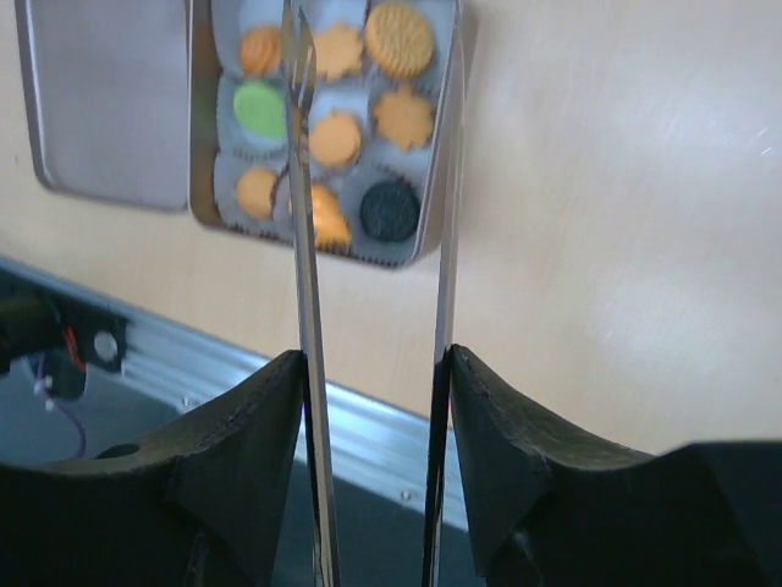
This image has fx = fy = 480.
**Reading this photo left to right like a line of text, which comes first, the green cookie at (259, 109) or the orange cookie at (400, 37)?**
The green cookie

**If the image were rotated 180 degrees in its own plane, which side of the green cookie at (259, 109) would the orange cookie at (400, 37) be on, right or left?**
Left

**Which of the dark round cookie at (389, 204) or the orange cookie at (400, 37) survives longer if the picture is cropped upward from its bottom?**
The orange cookie

